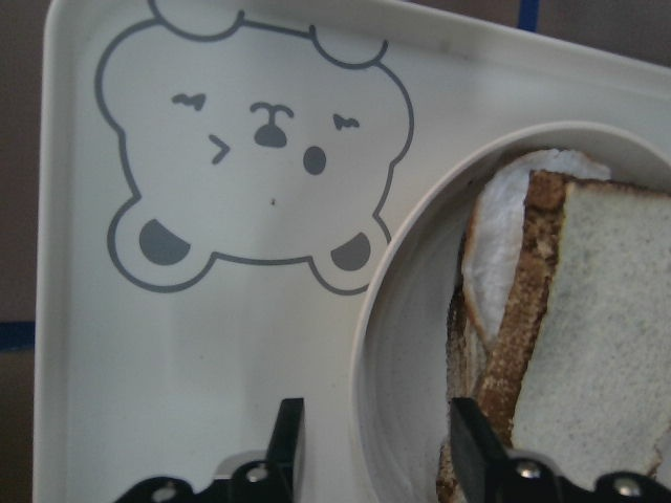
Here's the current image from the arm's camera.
Distance of the point at (411, 311) from the lens in centimetres?
Answer: 20.3 centimetres
Estimate the distance from the camera to the point at (201, 362). Report lengths in centimetres.
Answer: 17.7 centimetres
Which is at less depth: the point at (41, 351) or the point at (599, 161)?
Answer: the point at (41, 351)
More than 9 centimetres between the camera and the point at (645, 192)?
Answer: yes
distance from camera to the point at (27, 110) in centimetres?
Answer: 15.4 centimetres
